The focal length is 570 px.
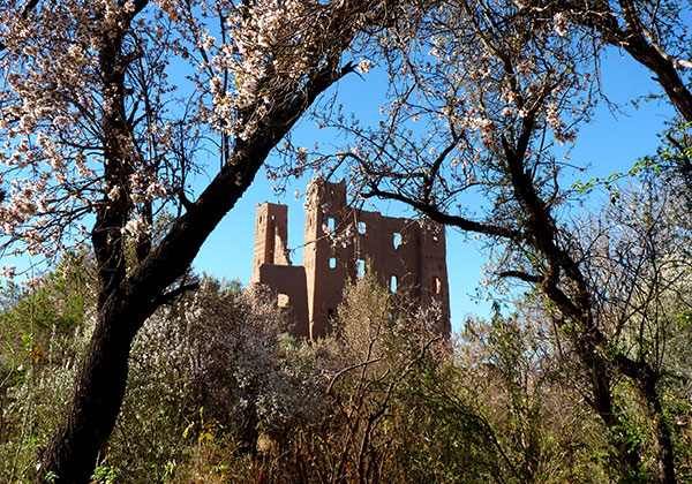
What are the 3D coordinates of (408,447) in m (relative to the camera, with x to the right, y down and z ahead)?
(0.51, 1.67, 4.65)

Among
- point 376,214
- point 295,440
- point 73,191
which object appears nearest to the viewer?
point 295,440

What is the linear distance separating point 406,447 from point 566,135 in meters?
2.69

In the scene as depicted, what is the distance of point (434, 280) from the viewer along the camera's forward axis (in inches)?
1367

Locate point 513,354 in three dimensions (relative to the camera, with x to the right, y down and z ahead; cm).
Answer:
(142, 95, 486)

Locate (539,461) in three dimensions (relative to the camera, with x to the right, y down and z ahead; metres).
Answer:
(1.46, 1.66, 4.34)

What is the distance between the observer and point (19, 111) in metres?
5.93

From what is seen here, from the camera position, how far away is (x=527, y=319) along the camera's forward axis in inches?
218

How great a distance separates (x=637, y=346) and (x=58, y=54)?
20.9 ft

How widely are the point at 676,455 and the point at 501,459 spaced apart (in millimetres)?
1758

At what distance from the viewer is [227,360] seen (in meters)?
10.3

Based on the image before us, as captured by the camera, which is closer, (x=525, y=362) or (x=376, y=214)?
(x=525, y=362)

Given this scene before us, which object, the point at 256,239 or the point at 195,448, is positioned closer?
the point at 195,448

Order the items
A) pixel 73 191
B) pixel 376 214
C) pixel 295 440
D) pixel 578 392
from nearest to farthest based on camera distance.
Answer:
pixel 295 440
pixel 578 392
pixel 73 191
pixel 376 214

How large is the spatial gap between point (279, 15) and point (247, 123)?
50.4 inches

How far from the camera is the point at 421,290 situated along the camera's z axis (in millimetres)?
33250

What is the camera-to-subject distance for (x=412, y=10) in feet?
14.0

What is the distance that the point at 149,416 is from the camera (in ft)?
23.8

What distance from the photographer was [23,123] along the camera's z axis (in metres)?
5.64

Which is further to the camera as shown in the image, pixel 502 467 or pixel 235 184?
pixel 235 184

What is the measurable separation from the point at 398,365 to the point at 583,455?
6.27 ft

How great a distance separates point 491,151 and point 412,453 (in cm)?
259

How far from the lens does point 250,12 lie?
4543 mm
